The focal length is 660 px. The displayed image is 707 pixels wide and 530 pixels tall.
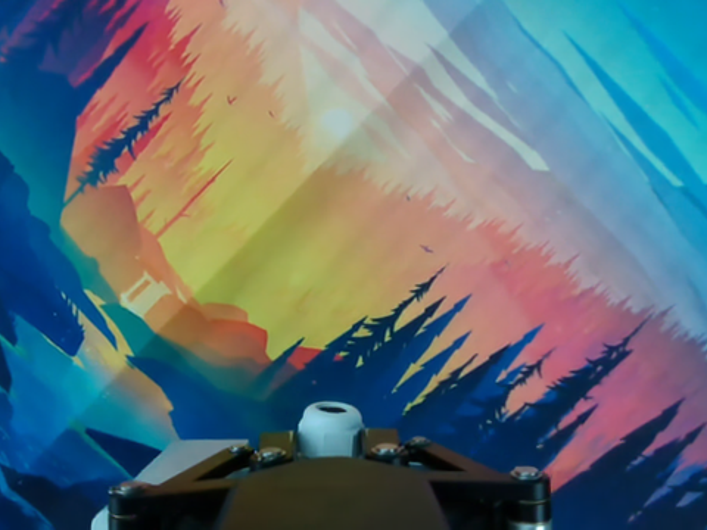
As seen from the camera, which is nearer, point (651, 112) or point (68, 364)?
point (651, 112)

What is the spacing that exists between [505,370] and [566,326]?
0.047 metres

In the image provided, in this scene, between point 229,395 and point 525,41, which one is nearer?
point 525,41

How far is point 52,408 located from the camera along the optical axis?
0.452 meters

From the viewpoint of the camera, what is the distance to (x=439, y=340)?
1.427 ft

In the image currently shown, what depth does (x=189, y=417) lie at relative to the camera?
0.448 meters

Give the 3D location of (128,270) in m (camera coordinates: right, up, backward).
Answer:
(-0.150, -0.003, -0.441)

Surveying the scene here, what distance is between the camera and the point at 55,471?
455 mm

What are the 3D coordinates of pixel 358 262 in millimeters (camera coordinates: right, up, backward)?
(3, 1, -433)

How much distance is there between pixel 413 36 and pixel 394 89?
34 mm

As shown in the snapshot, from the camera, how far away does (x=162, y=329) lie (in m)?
0.443

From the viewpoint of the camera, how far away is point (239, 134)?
429 millimetres

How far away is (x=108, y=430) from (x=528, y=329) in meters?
0.290

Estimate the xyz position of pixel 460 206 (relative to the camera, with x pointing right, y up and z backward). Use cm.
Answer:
(6.8, 3.7, -42.6)

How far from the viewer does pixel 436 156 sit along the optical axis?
1.391 ft

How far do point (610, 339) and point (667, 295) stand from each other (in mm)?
44

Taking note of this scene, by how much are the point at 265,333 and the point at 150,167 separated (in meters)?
0.133

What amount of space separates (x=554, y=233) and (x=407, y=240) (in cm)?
9.2

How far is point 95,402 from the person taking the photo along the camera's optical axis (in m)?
0.450

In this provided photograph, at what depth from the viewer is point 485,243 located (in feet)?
1.402
